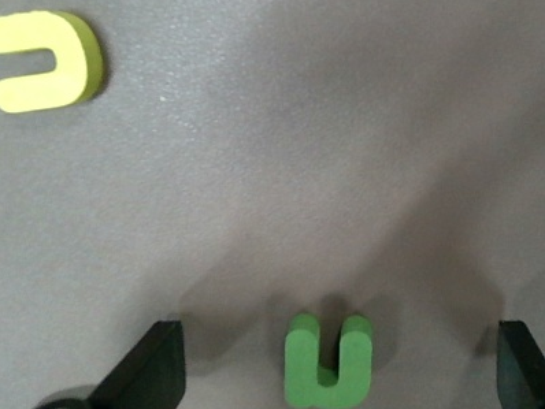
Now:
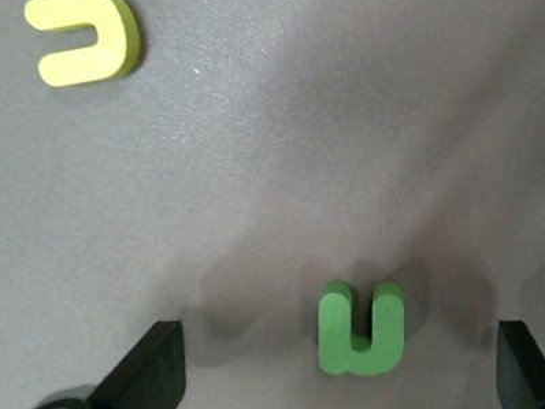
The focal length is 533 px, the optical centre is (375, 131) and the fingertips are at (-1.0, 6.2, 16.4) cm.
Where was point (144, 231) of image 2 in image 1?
[107, 260]
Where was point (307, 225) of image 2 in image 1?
[276, 257]
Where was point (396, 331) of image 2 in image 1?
[363, 368]
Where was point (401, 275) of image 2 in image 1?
[370, 309]
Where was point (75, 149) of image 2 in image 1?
[34, 175]
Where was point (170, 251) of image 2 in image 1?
[134, 280]
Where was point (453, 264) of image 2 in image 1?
[427, 291]
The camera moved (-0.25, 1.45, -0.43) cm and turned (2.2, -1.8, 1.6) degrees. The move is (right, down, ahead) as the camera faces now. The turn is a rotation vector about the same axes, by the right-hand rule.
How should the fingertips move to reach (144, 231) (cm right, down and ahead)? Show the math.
In image 1: (107, 260)
Lens distortion: small
Corrected for the turn = (107, 260) rotated by (-2.2, 1.8, -1.6) degrees = (129, 287)
Parallax in y = 287 - 231 = 56 px
Pixels from centre = 287 - 131 = 156 px
Depth = (focal length * move down - pixels from centre * move ahead) / parallax = (533 * 1.45 - 156 * (-0.43)) / 56 = (772.85 - (-67.08)) / 56 = 839.93 / 56 = 15.0 cm
Right of the camera = (x - centre x) * depth / focal length = (144 - 375) * 15.0 / 533 = -6.5 cm
Down from the camera = (y - centre y) * depth / focal length = (231 - 131) * 15.0 / 533 = 2.8 cm
Offset = (right, down, depth) - fingertips = (-6.5, 2.8, 15.0) - (-1.0, 6.2, 16.4) = (-5.5, -3.4, -1.4) cm
Between the fingers? no
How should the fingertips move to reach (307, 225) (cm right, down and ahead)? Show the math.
In image 1: (276, 257)
Lens distortion: small
Corrected for the turn = (276, 257) rotated by (-2.2, 1.8, -1.6) degrees = (296, 281)
Parallax in y = 281 - 225 = 56 px
Pixels from centre = 281 - 131 = 150 px
Depth = (focal length * move down - pixels from centre * move ahead) / parallax = (533 * 1.45 - 150 * (-0.43)) / 56 = (772.85 - (-64.5)) / 56 = 837.35 / 56 = 15.0 cm
Right of the camera = (x - centre x) * depth / focal length = (307 - 375) * 15.0 / 533 = -1.9 cm
Down from the camera = (y - centre y) * depth / focal length = (225 - 131) * 15.0 / 533 = 2.6 cm
Offset = (right, down, depth) - fingertips = (-1.9, 2.6, 15.0) - (-1.0, 6.2, 16.4) = (-0.9, -3.6, -1.4) cm
Between the fingers? no
